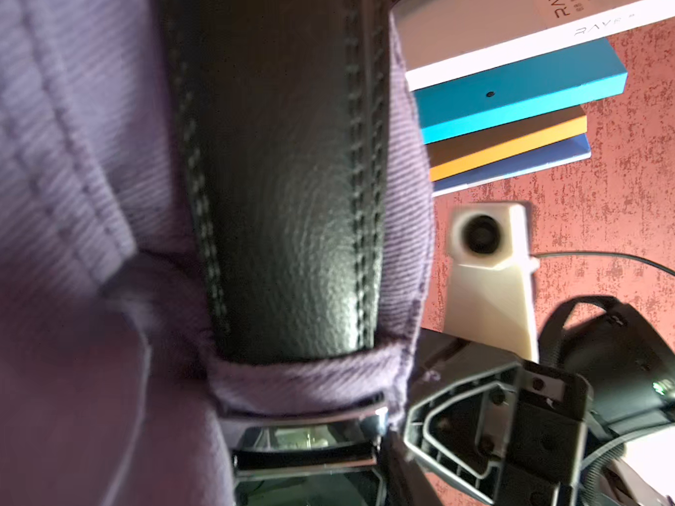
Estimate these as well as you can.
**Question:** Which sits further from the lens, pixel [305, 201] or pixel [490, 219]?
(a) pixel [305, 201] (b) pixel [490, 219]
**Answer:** b

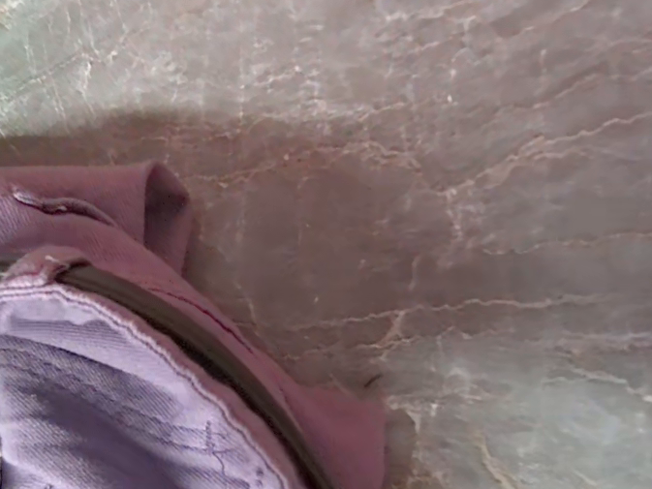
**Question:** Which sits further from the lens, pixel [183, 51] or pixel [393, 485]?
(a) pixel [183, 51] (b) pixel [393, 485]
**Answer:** a

